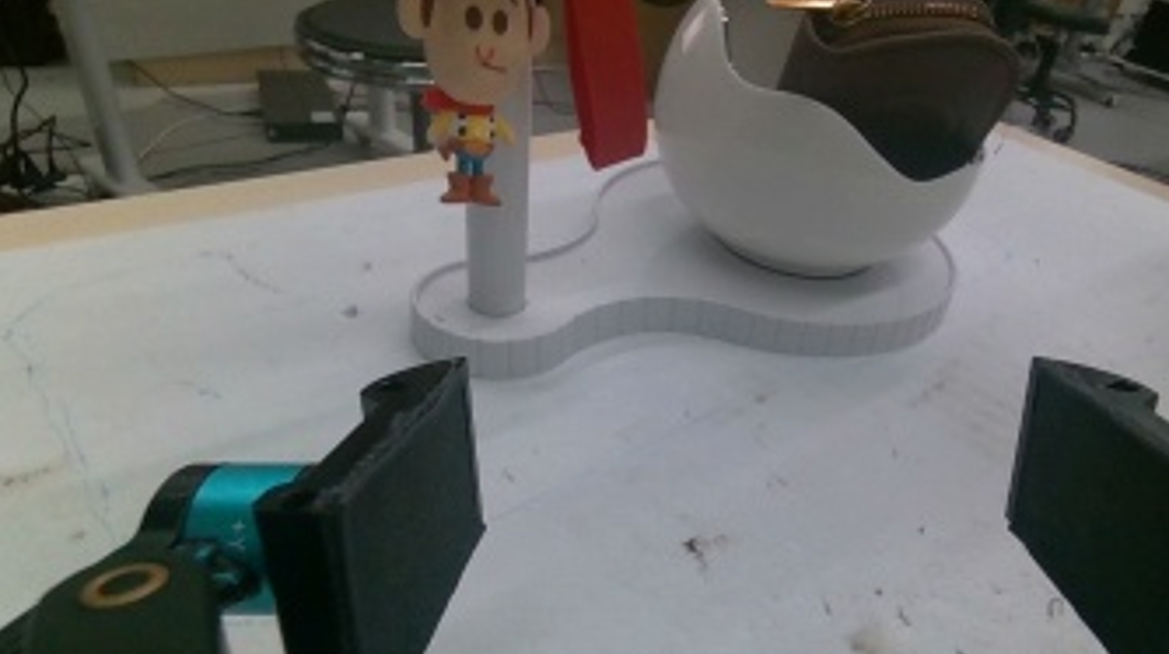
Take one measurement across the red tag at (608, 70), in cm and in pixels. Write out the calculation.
Real size: about 2.0 cm
Edge pixels: (573, 75), (646, 66)
Apparent size = sqrt((646 - 573)^2 + (75 - 66)^2) = 74 px
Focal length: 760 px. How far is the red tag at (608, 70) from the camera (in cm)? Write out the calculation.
Depth = focal length * real size / apparent size = 760 * 2.0 / 74 = 20.5 cm
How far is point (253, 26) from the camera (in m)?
1.566
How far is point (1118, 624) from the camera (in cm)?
8.3
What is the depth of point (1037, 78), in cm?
287.0
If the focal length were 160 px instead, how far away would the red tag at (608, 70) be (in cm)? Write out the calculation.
Depth = focal length * real size / apparent size = 160 * 2.0 / 74 = 4.3 cm
